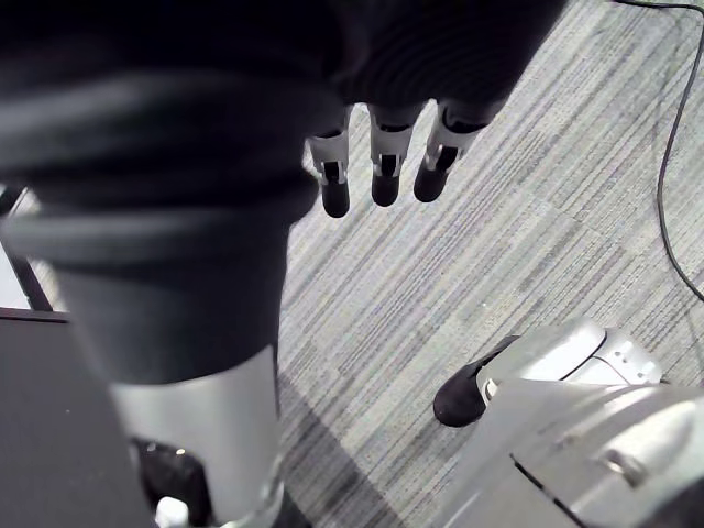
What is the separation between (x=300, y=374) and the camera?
0.703m

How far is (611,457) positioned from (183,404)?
0.156 meters

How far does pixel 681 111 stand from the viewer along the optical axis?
53.7cm

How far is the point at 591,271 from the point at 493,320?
6.81 inches

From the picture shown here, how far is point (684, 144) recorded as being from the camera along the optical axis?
0.529m

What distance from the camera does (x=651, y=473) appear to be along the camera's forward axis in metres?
0.120

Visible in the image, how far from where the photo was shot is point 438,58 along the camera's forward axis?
6.6 cm

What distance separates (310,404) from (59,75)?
70.1 cm

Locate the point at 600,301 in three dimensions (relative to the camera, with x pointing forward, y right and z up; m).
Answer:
(0.538, 0.417, -0.040)

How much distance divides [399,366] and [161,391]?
599mm

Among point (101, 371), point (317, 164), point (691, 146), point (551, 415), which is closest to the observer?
point (101, 371)

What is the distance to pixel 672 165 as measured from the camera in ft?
1.744

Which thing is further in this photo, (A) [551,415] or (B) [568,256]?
(B) [568,256]

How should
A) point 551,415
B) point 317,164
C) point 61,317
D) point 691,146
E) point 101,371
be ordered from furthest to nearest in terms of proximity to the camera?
point 691,146 → point 61,317 → point 551,415 → point 317,164 → point 101,371

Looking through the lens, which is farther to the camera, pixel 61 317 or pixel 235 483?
pixel 61 317

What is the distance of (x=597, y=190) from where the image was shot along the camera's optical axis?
0.565m

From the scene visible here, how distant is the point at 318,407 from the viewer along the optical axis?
2.209 ft

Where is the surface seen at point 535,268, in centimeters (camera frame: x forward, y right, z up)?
(57.9, 33.5, 1.4)

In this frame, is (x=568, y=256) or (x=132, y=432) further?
(x=568, y=256)

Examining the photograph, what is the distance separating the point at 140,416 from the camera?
68 mm

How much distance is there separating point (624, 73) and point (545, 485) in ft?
2.439

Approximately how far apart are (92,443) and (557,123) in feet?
2.699

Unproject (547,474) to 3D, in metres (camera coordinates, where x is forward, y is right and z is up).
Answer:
(0.142, 0.088, -0.085)
